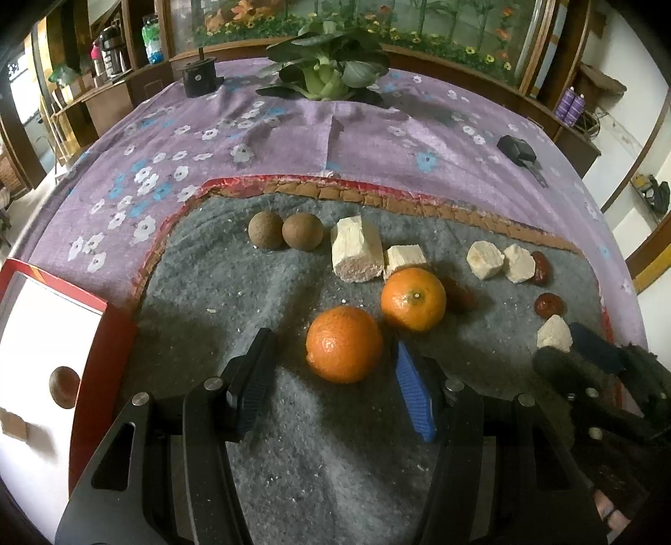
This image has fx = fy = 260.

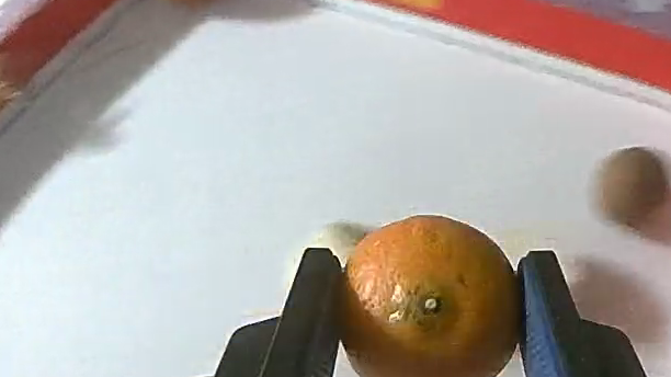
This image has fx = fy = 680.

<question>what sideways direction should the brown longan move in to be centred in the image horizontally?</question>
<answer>left</answer>
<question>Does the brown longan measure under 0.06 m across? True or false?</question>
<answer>true</answer>
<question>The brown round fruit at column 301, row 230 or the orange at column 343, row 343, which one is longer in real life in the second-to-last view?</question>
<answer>the orange</answer>
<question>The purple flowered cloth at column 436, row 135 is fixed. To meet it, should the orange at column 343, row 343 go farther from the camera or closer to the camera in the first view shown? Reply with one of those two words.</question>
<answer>farther</answer>
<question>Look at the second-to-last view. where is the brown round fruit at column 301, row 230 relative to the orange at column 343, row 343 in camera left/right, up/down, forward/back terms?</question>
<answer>0.021 m to the left; 0.051 m up; 0.036 m forward</answer>
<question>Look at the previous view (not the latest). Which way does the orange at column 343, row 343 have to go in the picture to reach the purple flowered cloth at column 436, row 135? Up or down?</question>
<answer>up</answer>
